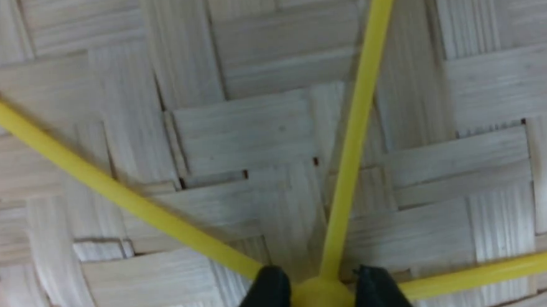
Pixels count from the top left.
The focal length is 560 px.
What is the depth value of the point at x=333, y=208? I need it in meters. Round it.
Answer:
0.12 m.
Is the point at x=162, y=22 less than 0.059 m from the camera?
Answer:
Nope.
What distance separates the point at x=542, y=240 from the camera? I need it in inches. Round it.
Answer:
5 in.
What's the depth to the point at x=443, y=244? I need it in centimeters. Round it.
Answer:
12 cm.
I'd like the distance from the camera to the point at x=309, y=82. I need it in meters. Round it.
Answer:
0.12 m.
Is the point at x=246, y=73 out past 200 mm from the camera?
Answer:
Nope.
